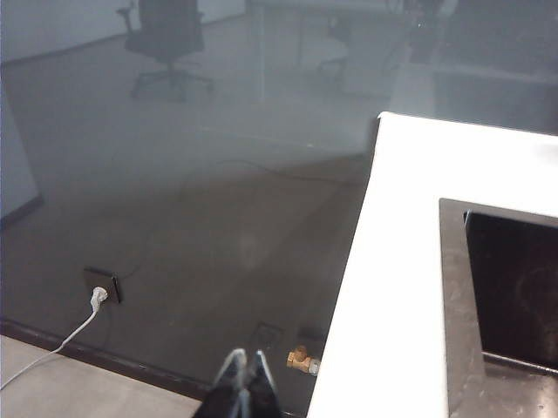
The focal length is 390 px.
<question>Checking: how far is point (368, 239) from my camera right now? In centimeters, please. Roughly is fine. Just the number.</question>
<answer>40</answer>
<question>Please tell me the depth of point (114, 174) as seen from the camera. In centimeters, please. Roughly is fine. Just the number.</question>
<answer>79</answer>
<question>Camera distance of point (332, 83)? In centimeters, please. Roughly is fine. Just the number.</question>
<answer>58</answer>
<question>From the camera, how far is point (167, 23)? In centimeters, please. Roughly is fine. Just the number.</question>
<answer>60</answer>
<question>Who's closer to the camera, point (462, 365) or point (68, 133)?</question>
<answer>point (462, 365)</answer>
